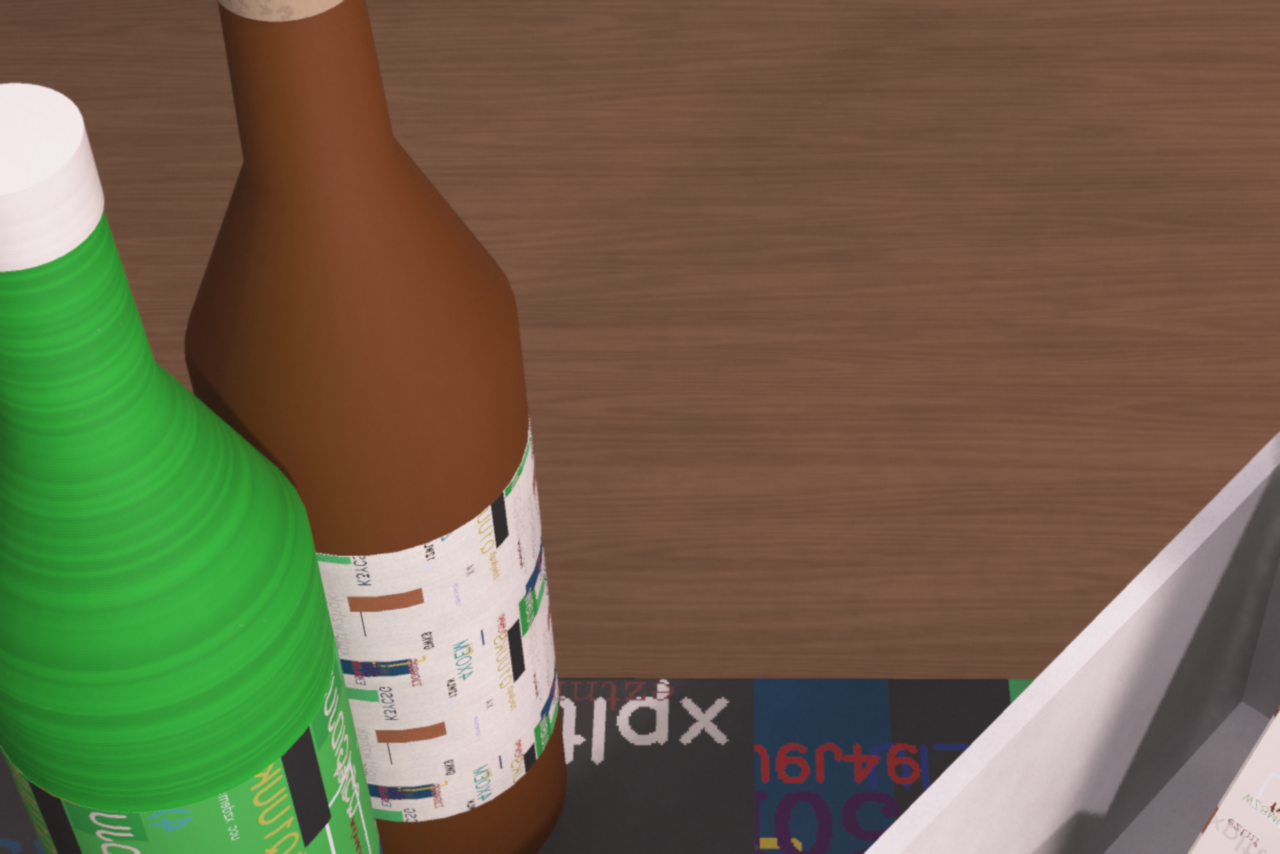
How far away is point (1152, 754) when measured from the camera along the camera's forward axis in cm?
62.3

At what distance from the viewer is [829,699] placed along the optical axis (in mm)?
679

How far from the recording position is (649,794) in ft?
2.162

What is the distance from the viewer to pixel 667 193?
182.5 cm

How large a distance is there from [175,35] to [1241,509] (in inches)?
61.34

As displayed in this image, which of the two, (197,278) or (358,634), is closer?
(358,634)

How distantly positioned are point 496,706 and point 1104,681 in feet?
0.497

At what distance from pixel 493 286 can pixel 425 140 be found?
138.3 centimetres

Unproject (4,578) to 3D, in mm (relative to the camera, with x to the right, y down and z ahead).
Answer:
(-124, 29, 450)

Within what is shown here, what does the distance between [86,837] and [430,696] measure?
10.3cm

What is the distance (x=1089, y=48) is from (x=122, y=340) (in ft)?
5.257

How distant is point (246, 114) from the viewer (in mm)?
467

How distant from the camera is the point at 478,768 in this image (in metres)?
0.600

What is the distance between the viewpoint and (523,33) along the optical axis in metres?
1.969

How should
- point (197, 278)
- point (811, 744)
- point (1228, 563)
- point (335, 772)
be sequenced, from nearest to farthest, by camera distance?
1. point (335, 772)
2. point (1228, 563)
3. point (811, 744)
4. point (197, 278)

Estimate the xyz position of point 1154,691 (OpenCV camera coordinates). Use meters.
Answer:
(0.132, 0.068, 0.594)

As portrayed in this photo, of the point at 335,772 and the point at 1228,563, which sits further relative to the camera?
the point at 1228,563

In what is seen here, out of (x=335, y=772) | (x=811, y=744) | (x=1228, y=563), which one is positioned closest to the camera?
(x=335, y=772)

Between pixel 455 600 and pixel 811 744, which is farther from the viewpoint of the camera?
pixel 811 744

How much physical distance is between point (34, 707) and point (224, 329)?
0.092 meters

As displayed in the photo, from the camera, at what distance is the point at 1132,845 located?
0.638 meters

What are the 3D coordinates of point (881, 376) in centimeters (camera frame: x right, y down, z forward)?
(17.6, -3.7, 168.2)

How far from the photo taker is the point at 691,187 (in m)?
1.829
